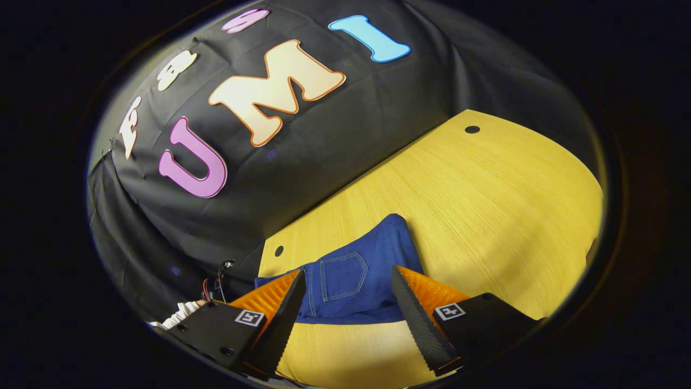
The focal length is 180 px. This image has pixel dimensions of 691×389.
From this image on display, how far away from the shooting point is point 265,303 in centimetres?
8.5

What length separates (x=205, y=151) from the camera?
17.24 inches

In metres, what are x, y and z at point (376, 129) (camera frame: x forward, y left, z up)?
(0.534, -0.099, 0.263)

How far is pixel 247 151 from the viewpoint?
489mm

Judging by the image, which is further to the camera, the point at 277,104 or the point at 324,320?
the point at 277,104

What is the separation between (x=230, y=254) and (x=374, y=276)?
798 millimetres

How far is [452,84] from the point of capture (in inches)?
18.08

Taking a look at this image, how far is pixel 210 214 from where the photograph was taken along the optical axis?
581 millimetres

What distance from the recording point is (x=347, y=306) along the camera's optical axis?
272 millimetres

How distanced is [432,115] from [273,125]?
56.7 cm

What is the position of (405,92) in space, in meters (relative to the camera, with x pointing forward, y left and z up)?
(0.462, -0.200, 0.411)

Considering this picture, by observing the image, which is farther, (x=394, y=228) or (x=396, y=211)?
(x=396, y=211)

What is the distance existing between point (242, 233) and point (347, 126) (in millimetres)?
670

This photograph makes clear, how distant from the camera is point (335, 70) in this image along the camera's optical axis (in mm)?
390

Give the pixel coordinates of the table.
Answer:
[512, 205]

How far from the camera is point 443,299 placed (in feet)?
0.28

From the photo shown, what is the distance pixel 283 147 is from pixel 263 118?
132 mm

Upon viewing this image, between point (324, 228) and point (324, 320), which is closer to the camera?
point (324, 320)

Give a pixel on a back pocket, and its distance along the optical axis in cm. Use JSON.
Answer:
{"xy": [343, 276], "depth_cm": 33.3}
